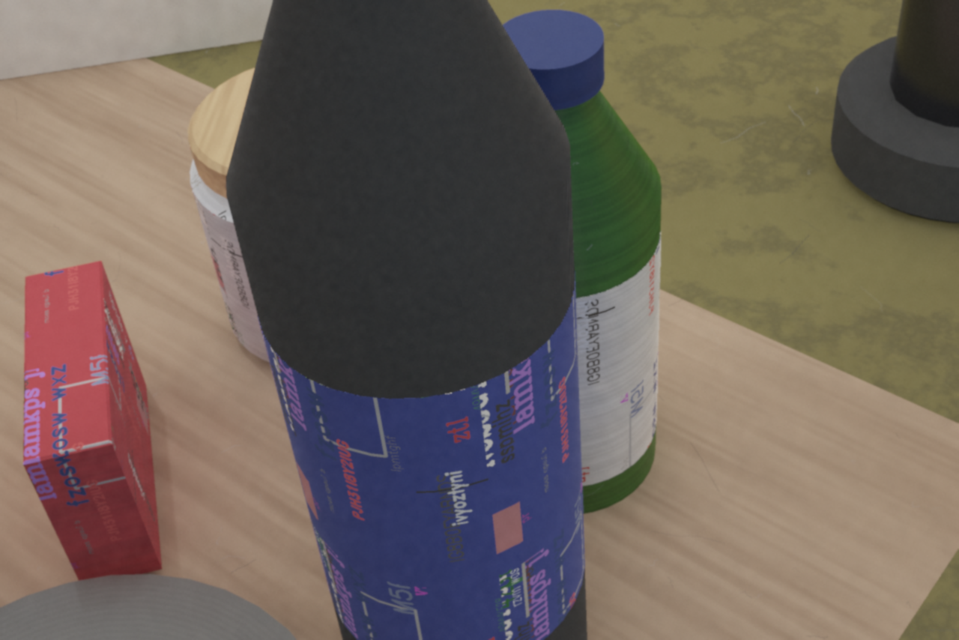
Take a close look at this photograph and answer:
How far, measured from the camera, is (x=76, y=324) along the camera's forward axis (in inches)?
17.42

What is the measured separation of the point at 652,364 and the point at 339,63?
203 millimetres

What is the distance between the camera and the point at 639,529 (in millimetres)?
445

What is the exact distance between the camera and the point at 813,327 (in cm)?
50.8

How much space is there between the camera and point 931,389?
0.48 m

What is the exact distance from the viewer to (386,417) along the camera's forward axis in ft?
0.96

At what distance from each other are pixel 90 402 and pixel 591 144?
6.96 inches

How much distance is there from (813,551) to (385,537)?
0.17 meters

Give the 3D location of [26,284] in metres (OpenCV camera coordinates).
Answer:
(-0.157, -0.012, 0.460)

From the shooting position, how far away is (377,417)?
29.5cm

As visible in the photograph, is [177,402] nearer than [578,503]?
No

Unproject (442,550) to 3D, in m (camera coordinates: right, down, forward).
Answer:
(-0.009, 0.057, 0.327)

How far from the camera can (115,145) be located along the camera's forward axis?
631 mm

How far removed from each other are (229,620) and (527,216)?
202mm

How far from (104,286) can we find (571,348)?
0.21 meters

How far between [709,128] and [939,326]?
0.500 feet

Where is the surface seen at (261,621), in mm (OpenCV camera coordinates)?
(-67, 93, 411)

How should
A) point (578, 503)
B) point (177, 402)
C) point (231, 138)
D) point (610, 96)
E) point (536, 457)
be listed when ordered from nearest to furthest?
point (536, 457)
point (578, 503)
point (231, 138)
point (177, 402)
point (610, 96)

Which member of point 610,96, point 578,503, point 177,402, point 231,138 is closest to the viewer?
point 578,503

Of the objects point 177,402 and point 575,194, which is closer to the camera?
point 575,194

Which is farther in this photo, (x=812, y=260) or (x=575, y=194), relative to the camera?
(x=812, y=260)

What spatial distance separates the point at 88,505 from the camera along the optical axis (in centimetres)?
41.8

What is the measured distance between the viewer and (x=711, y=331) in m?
0.51
